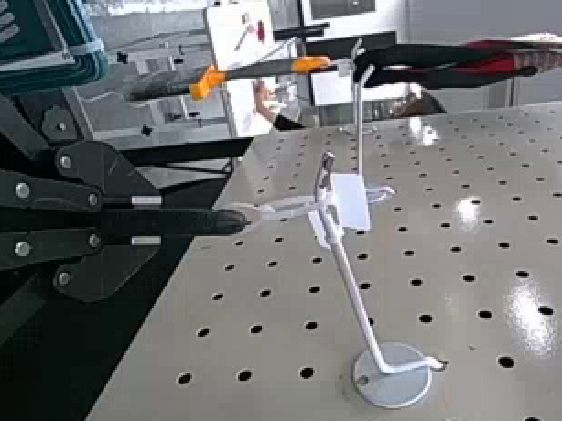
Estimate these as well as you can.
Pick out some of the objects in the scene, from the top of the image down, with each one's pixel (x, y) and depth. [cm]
- orange handled tool: [211, 77], 45.3 cm
- white metal hook: [403, 383], 16.5 cm

